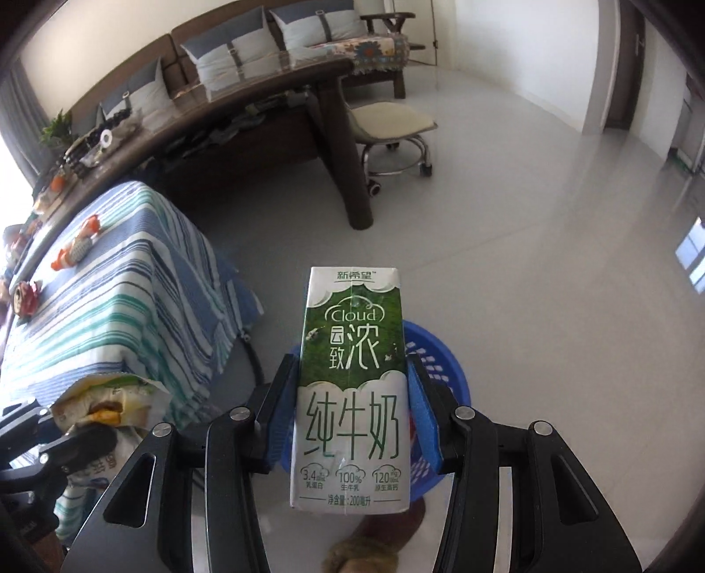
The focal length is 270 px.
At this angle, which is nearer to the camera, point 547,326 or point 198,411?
point 198,411

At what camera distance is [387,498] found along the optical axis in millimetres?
79

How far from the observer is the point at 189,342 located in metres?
0.288

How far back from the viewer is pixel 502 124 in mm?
1068

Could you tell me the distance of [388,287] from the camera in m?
0.132

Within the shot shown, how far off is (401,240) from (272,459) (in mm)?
715

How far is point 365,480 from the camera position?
0.083 meters

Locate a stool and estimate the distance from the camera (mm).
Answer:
(392,128), 693 mm

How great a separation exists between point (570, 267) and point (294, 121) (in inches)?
37.65

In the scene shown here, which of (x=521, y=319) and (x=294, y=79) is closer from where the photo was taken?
(x=294, y=79)

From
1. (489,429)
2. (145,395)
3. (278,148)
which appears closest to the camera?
(489,429)

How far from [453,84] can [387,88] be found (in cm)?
56.5

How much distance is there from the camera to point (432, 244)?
0.713 m

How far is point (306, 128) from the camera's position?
0.760 meters

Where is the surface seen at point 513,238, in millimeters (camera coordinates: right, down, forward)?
(480, -157, 685)

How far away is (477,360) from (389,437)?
525mm

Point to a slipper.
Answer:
(370, 547)

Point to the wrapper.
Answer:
(106, 401)

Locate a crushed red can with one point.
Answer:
(27,295)

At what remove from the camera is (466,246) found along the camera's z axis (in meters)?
0.694

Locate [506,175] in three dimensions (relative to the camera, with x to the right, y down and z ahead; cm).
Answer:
(59.2, -44.1, 83.7)
